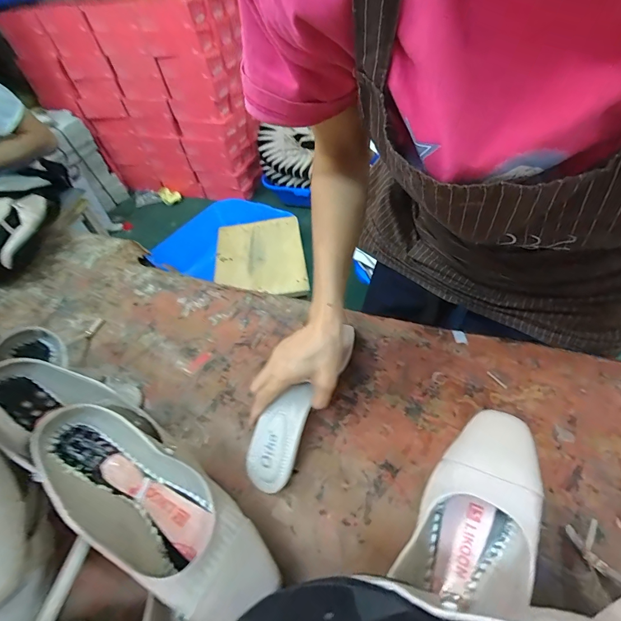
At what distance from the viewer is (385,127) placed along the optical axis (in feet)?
0.70

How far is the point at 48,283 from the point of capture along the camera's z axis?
0.66 metres

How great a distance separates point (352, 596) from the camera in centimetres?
22.4

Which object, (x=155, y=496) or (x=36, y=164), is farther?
(x=36, y=164)

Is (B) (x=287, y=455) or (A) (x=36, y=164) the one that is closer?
(B) (x=287, y=455)

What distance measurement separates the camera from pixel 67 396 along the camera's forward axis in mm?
378

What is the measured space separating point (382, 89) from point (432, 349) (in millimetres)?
359

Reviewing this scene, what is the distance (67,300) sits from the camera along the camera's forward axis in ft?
2.07

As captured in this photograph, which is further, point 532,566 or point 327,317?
point 327,317

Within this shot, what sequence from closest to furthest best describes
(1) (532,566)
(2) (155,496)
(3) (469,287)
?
(1) (532,566)
(2) (155,496)
(3) (469,287)

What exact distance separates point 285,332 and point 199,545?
278 mm

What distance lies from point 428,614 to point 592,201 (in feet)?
0.86

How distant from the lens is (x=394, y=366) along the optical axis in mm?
484

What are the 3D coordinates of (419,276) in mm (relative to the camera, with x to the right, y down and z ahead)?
(186, -58, 586)

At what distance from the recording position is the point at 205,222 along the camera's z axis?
170.9 centimetres

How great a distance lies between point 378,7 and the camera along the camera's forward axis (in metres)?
0.17

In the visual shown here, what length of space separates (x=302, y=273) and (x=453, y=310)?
39.3 centimetres

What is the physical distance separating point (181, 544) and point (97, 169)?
7.415 ft

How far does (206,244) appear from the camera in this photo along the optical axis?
172.8 cm

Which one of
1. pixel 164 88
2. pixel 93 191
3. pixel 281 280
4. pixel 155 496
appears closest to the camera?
pixel 155 496

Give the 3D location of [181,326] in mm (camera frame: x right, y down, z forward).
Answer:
(-205, 23, 576)

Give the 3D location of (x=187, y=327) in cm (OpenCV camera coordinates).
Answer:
(-19.4, 2.5, 57.1)

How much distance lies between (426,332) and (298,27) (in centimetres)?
40.1
